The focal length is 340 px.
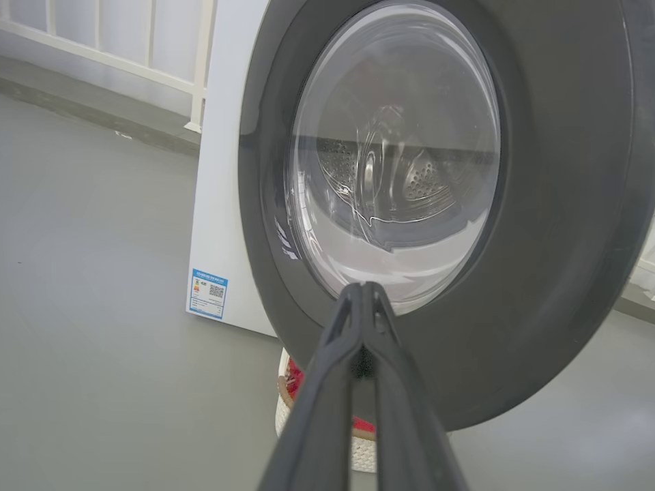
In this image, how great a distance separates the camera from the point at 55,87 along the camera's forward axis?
1.330 metres

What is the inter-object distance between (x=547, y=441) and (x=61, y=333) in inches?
40.07

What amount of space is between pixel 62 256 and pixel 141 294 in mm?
209

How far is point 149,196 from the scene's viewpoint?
1.085 meters

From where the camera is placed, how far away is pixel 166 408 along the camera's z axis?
57.2 centimetres

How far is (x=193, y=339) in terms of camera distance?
0.694m

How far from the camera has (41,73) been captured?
1401 millimetres

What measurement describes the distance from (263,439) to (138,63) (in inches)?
56.82

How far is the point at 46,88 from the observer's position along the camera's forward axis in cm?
130.7

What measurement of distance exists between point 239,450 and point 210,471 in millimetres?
49

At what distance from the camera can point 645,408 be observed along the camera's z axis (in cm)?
87.8

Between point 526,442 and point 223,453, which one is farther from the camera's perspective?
point 526,442

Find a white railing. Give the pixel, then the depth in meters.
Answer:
(96, 54), 1.335 meters

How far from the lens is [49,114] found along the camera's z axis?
1351 mm

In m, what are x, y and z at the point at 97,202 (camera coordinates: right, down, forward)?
(-0.647, -0.123, 0.986)

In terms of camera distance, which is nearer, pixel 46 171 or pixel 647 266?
pixel 46 171

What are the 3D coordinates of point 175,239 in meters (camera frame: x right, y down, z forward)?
(-0.411, -0.018, 0.944)

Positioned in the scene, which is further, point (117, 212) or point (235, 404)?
point (117, 212)
